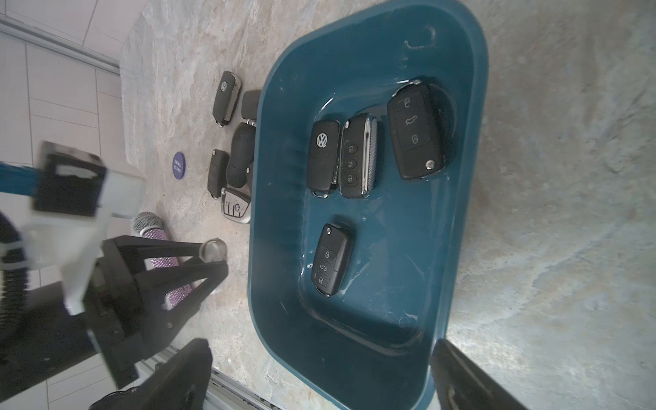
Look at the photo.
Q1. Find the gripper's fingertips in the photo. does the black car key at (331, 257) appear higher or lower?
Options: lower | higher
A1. higher

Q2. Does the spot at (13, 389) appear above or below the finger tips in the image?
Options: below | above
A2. below

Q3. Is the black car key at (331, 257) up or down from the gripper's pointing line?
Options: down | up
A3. down

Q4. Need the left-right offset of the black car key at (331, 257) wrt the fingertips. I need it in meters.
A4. right: 0.011 m

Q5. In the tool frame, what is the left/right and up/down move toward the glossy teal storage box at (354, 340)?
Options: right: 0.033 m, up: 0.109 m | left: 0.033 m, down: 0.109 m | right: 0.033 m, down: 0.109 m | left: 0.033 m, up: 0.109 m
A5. right: 0.033 m, down: 0.109 m

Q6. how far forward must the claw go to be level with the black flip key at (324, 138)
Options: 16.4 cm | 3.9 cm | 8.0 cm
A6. 16.4 cm

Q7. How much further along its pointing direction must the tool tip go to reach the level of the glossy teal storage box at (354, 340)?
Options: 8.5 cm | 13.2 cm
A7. 8.5 cm

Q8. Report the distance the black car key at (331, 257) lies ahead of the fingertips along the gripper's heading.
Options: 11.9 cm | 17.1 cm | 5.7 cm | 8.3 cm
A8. 11.9 cm

